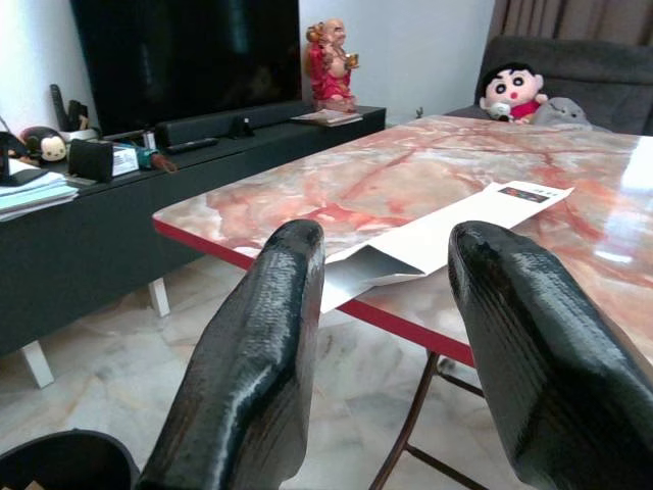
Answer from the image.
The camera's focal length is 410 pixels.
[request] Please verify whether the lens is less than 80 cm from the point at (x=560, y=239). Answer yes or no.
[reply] yes
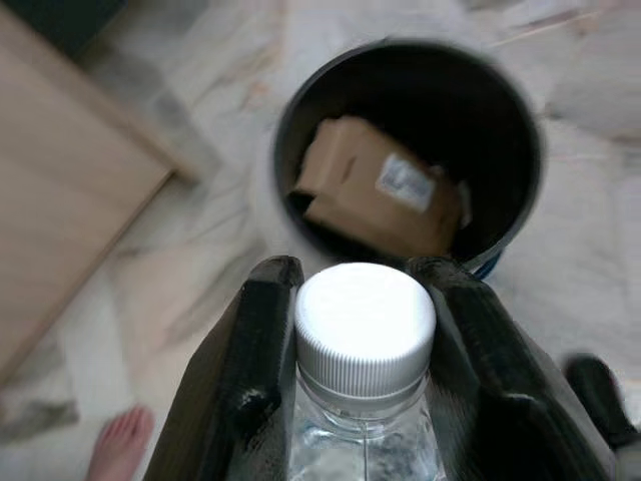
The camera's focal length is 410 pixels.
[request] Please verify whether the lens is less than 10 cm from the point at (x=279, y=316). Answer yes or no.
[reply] yes
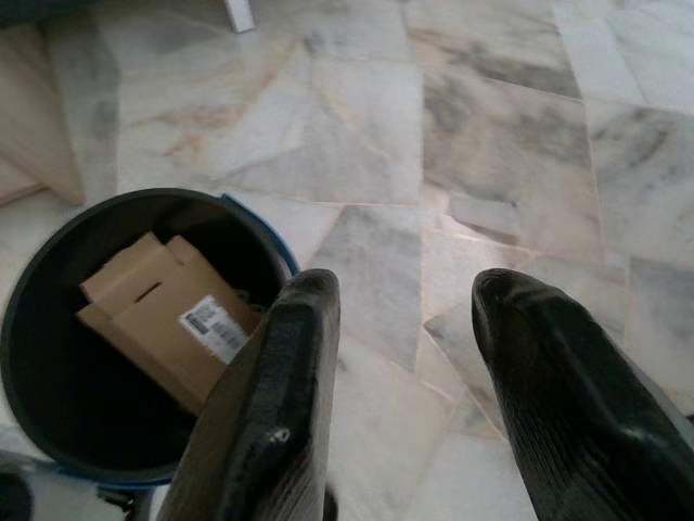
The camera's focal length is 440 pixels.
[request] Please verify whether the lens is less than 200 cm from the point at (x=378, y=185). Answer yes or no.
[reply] yes
